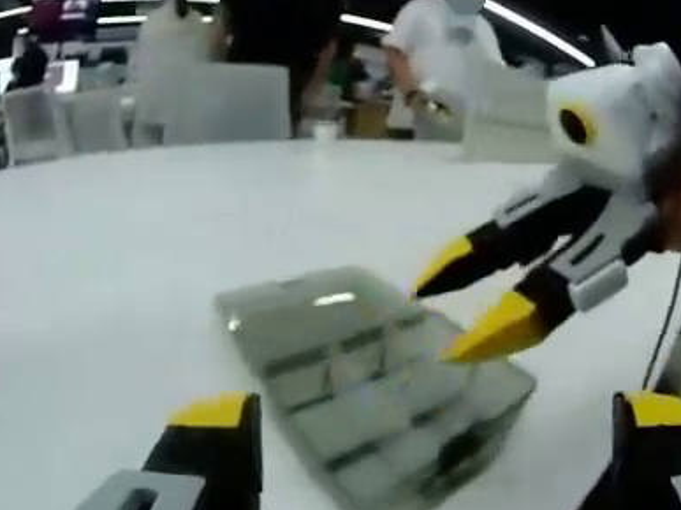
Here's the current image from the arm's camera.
Is it the case that pixel (206, 426) lies farther from the camera than pixel (562, 305)?
no
Pixel (534, 326) nearer to the lens than pixel (291, 391)?
yes
checking depth order, pixel (572, 196) or pixel (637, 473) nearer the camera?
pixel (637, 473)
Estimate the camera's range to pixel (549, 278).
16.4 centimetres
dist pixel (562, 305) to pixel (572, 196)?
7.4 centimetres
